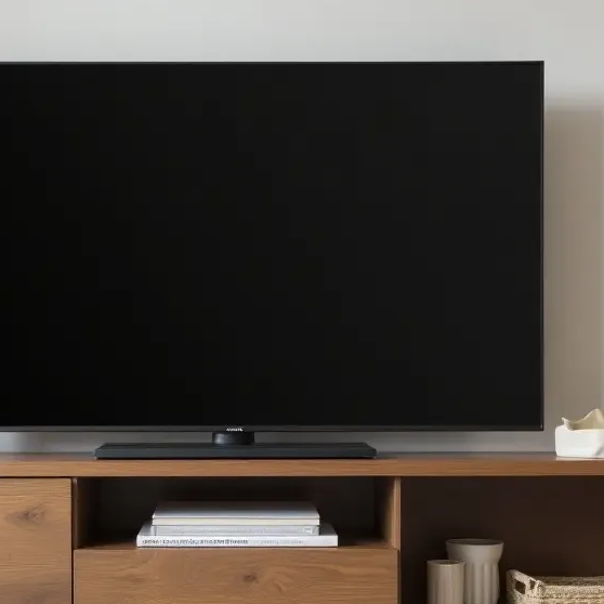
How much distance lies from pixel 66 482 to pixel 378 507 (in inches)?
30.0

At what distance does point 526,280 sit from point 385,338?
355 millimetres

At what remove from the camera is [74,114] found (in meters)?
2.67

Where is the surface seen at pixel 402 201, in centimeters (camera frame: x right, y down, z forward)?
(23, -23, 272)

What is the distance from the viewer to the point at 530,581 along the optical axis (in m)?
2.56

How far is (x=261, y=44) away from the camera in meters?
2.91

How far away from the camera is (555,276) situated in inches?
115

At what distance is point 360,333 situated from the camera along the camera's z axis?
8.85ft

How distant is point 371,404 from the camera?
269cm

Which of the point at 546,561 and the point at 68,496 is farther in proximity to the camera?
the point at 546,561

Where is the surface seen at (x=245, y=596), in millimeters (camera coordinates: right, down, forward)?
(-120, 626, 2419)

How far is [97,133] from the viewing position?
2.68m

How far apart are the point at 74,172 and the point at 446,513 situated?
122cm

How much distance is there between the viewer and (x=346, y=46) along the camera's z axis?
2933 mm

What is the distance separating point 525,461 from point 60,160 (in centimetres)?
124

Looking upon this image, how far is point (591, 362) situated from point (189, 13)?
4.33 ft

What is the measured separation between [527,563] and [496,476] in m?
0.34

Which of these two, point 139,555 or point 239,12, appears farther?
point 239,12

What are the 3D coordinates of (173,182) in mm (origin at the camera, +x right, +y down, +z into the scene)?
(-297, -276, 2683)

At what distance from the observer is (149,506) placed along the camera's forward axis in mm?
2811

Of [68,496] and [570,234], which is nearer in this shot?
[68,496]
